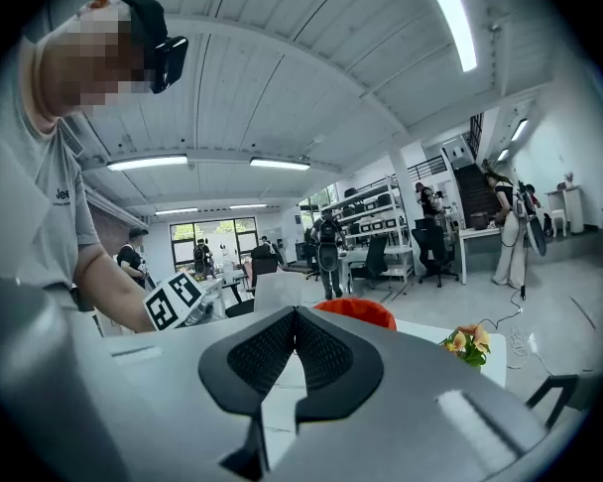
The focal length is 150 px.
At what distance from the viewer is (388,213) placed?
8.836ft

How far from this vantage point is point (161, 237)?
385.8 cm

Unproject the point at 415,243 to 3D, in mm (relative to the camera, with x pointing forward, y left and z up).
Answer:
(2532, -2209, -69)

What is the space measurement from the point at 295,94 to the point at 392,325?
2316 millimetres

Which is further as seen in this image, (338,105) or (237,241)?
(237,241)

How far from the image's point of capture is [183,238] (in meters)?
4.153

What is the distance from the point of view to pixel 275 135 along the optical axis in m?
2.149

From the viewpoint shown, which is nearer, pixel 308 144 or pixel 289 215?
pixel 308 144

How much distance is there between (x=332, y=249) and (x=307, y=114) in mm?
2151

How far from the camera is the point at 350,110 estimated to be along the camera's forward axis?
176.5 cm

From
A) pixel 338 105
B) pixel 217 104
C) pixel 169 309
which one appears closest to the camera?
pixel 169 309

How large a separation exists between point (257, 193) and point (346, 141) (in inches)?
115.29

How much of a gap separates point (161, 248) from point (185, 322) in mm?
5734

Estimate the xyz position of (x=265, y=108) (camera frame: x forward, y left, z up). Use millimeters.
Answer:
(1547, 475, 1755)

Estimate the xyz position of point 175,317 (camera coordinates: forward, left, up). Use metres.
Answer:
(0.160, 0.175, -0.110)

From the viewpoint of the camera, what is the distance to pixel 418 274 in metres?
2.543

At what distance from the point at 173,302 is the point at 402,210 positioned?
11.667 ft

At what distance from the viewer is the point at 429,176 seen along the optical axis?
200.41 inches

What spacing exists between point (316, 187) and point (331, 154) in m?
1.512

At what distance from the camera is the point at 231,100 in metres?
1.280

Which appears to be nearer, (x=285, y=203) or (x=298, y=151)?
(x=298, y=151)

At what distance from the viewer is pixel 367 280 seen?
9.937 feet

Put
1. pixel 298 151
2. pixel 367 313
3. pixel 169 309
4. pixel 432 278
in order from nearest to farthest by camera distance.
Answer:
1. pixel 169 309
2. pixel 367 313
3. pixel 432 278
4. pixel 298 151
